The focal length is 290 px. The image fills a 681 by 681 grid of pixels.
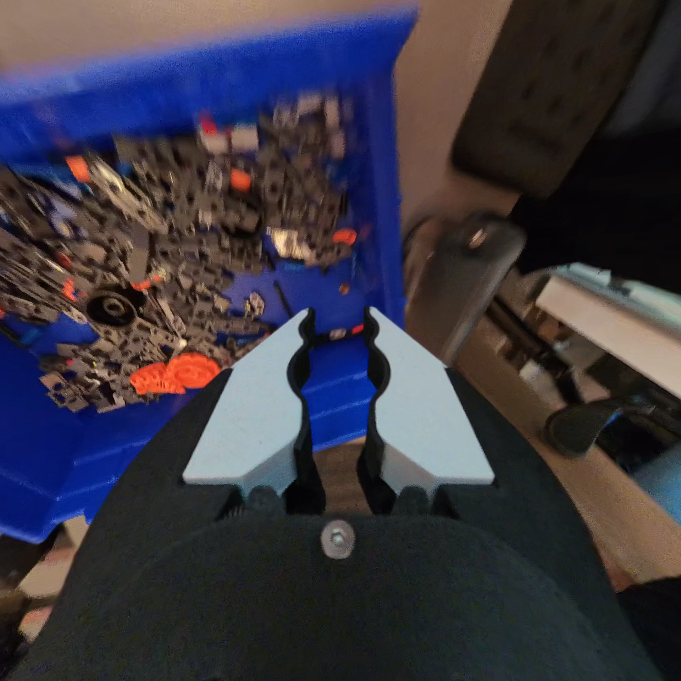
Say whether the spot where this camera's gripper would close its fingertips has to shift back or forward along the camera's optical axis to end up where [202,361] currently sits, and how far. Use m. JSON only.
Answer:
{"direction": "forward", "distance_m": 0.082}

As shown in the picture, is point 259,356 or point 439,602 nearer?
point 439,602

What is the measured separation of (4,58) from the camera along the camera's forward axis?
0.134 metres

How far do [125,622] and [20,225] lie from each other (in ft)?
0.741

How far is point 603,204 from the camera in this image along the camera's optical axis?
21.0 centimetres

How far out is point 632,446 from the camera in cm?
220.2

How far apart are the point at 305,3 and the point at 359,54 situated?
8.5 centimetres

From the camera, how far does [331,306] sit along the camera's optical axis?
256mm

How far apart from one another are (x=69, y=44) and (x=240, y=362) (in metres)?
0.182

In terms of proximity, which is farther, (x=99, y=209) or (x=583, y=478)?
(x=583, y=478)

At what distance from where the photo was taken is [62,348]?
0.215 meters

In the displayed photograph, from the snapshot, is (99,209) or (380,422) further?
(99,209)

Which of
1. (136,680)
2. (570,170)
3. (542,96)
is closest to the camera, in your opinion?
(136,680)

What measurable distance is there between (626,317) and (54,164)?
1.833 meters

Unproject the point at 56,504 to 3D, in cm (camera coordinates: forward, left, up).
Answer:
(20.5, 20.4, -11.7)

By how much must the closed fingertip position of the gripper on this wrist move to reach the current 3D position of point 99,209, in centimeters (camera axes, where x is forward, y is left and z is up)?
(1.1, 13.7, 5.9)

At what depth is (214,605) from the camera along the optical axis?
0.137 feet

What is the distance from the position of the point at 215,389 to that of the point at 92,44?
0.611 feet

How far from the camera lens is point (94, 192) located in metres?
0.162

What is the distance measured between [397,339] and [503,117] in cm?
18.5

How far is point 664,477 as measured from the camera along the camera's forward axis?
6.217ft

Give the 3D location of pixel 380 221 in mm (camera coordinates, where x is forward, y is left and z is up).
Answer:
(174, -24, 72)

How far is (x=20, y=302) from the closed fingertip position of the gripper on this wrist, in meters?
0.215

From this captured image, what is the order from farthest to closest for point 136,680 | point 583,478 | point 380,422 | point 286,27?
point 583,478, point 286,27, point 380,422, point 136,680

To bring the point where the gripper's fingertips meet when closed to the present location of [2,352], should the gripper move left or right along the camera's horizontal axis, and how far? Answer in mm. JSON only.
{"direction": "left", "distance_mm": 232}

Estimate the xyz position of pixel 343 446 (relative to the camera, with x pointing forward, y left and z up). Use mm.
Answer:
(383, -4, -142)

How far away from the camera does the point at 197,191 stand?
0.160m
